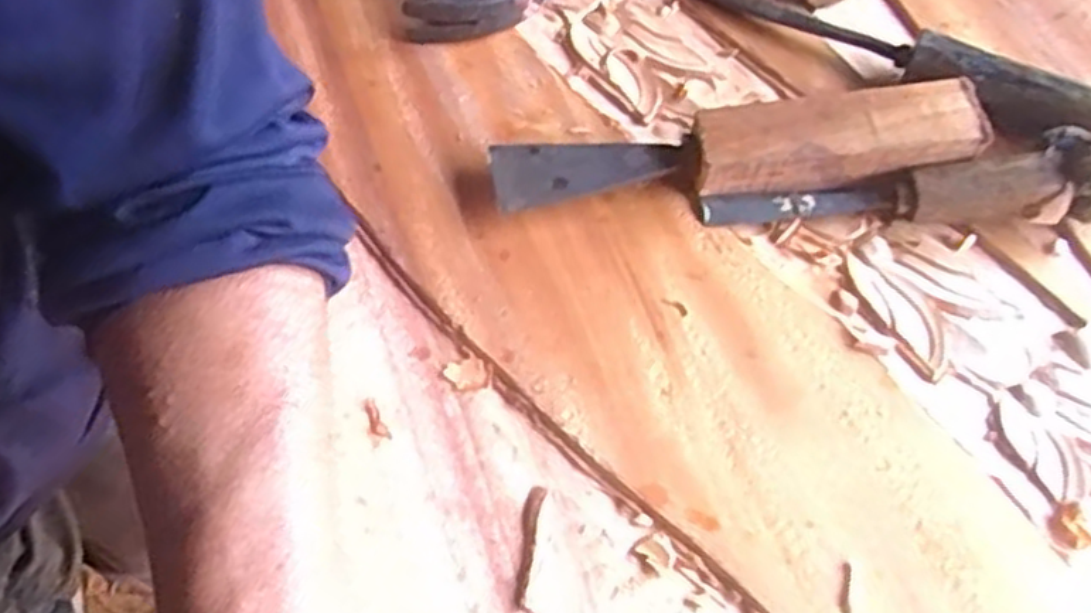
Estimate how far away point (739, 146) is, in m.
0.406
